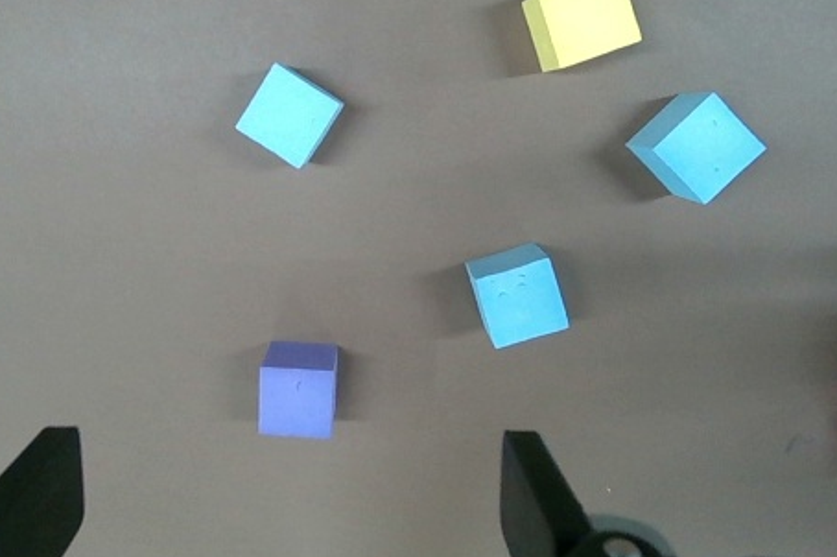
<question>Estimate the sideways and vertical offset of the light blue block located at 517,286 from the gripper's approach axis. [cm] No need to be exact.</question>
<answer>15 centimetres to the right; 4 centimetres down</answer>
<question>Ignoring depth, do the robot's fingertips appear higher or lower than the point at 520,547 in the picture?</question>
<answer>higher</answer>
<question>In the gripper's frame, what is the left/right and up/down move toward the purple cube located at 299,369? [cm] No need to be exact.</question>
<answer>2 centimetres to the left; 11 centimetres down</answer>
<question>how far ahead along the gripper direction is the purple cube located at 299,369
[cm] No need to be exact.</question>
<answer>41 centimetres</answer>
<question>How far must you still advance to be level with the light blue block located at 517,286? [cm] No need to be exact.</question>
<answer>39 centimetres</answer>
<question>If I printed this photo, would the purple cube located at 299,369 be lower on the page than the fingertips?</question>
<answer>no</answer>
